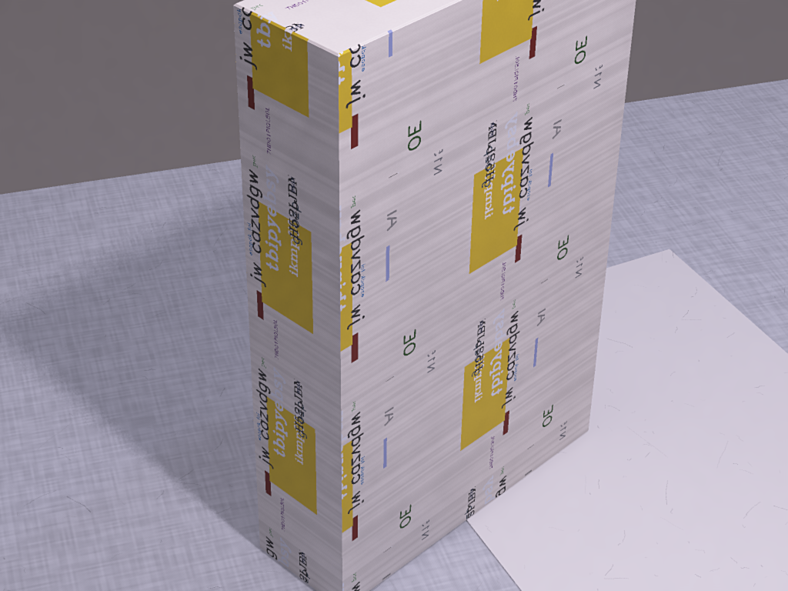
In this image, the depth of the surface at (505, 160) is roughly 713 millimeters.
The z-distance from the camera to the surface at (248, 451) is 870 millimeters.
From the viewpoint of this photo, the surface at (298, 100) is 631 millimeters away.
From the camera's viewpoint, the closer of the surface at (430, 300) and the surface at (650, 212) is the surface at (430, 300).
